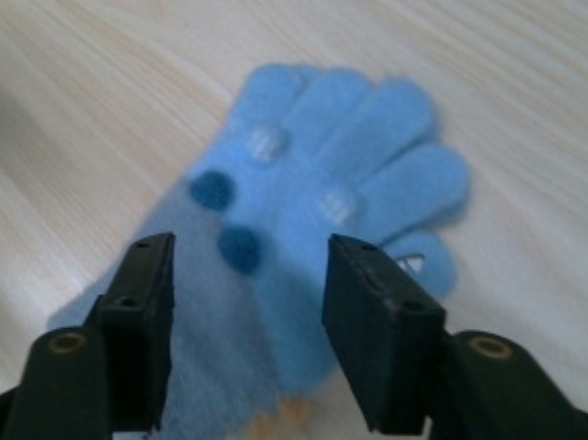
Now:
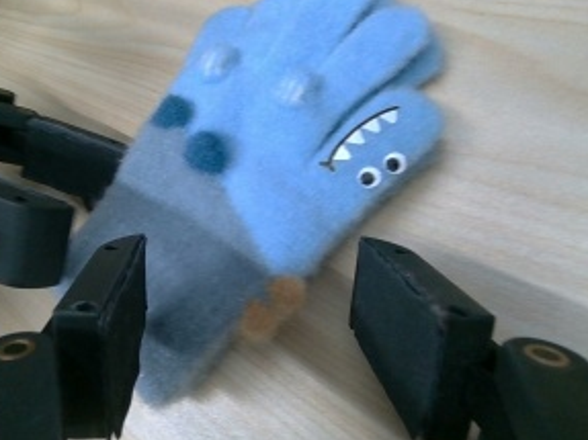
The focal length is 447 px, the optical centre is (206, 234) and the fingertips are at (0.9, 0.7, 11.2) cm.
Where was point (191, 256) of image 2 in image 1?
[209, 351]
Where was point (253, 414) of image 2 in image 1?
out of view
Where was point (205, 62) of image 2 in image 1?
[256, 144]
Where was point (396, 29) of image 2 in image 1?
[440, 178]
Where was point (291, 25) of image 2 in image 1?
[347, 131]
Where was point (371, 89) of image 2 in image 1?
[405, 227]
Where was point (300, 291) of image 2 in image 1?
[306, 411]
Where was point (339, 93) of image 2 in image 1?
[377, 224]
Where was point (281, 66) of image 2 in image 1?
[329, 174]
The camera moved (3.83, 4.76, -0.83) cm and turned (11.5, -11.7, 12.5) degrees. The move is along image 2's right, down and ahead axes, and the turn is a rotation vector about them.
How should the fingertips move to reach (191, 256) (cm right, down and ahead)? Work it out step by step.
Match in image 1: (209, 351)
Lens distortion: small
Without the rotation = (209, 351) rotated by (-11.5, 11.7, -12.5) degrees = (344, 444)
Disparity in y = 444 - 256 = 188 px
Pixels from centre = 444 - 234 = 210 px
Depth = (focal length * move down - pixels from centre * move ahead) / disparity = (447 * 4.76 - 210 * (-0.83)) / 188 = (2127.72 - (-174.3)) / 188 = 2302.02 / 188 = 12.2 cm
Right of the camera = (x - centre x) * depth / focal length = (191 - 206) * 12.2 / 447 = -0.4 cm
Down from the camera = (y - centre y) * depth / focal length = (256 - 234) * 12.2 / 447 = 0.6 cm
Offset = (right, down, depth) - fingertips = (-0.4, 0.6, 12.2) - (0.9, 0.7, 11.2) = (-1.3, -0.1, 1.0) cm
Would the fingertips close on that exact spot? maybe
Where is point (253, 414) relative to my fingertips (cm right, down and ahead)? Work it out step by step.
Match in image 1: out of view, so can't triangulate
Estimated depth ≈ 12.3 cm
Right of the camera = (x - centre x) * depth / focal length = (253 - 206) * 12.3 / 447 = 1.3 cm
Down from the camera = (y - centre y) * depth / focal length = (414 - 234) * 12.3 / 447 = 5.0 cm
Offset = (right, down, depth) - fingertips = (1.3, 5.0, 12.3) - (0.9, 0.7, 11.2) = (0.4, 4.3, 1.1) cm
Would the fingertips close on that exact spot? no
